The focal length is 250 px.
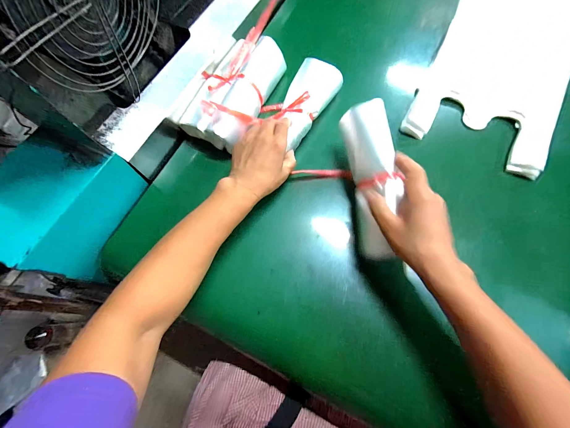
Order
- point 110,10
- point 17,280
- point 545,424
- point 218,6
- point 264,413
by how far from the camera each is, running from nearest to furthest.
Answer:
1. point 545,424
2. point 110,10
3. point 264,413
4. point 218,6
5. point 17,280

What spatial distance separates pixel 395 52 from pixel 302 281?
47.5 cm

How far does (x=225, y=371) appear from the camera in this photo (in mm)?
426

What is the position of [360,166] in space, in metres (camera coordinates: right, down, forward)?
(0.101, -0.063, 0.330)

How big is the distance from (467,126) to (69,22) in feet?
1.725

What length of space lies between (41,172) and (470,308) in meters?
0.488

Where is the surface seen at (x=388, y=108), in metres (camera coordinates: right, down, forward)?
(0.181, -0.185, 0.430)

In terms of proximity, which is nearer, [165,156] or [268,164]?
[268,164]

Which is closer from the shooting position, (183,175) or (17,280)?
(183,175)

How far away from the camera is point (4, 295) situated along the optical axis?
631 mm

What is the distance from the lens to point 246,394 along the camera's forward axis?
39.4 centimetres

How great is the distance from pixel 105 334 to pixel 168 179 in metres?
0.267

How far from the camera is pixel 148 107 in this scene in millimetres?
362

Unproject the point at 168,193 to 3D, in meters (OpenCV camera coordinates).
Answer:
(-0.203, -0.035, 0.427)

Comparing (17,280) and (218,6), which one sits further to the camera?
(17,280)

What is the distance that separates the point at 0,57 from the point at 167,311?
0.822 feet

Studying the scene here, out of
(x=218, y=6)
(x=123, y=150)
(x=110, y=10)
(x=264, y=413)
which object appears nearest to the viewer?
(x=110, y=10)

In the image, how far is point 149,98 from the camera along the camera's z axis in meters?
0.360

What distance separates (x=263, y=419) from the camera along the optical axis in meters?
0.377

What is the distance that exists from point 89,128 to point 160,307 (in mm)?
256

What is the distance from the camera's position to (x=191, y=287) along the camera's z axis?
279 millimetres

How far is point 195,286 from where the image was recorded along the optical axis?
0.285m

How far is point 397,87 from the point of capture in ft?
1.451
